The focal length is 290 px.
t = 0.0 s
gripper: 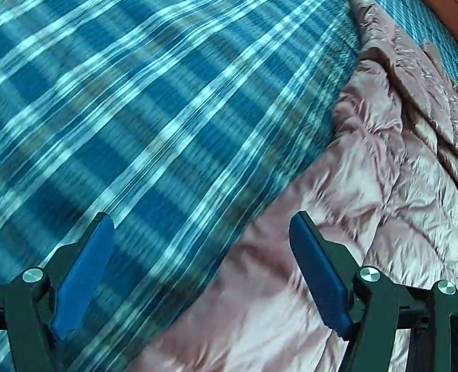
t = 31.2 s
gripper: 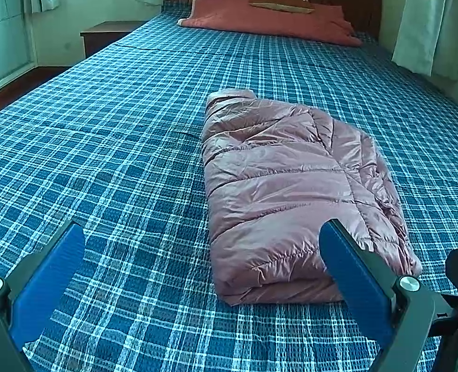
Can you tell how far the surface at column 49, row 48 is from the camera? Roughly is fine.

1922 mm

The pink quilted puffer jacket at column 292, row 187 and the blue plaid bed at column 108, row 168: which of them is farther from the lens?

the blue plaid bed

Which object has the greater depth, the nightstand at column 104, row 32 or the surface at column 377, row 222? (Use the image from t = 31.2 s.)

the nightstand at column 104, row 32

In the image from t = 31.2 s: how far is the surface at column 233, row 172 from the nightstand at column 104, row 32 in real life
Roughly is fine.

1720 mm

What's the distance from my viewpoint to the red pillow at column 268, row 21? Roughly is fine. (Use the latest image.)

1368 mm

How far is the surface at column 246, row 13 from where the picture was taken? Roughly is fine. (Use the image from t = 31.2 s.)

1389 mm

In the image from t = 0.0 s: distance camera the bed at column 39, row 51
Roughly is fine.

127 mm

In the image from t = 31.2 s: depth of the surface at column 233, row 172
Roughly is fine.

318 mm

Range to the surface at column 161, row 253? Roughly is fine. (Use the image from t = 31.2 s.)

306 mm

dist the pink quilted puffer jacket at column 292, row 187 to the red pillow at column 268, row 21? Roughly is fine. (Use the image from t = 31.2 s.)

1395 mm

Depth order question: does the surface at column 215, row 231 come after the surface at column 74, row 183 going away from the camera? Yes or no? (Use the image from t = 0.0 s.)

yes

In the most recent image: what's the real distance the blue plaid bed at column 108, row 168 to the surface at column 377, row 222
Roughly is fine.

358 mm

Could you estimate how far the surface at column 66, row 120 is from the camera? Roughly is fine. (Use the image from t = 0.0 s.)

127 mm

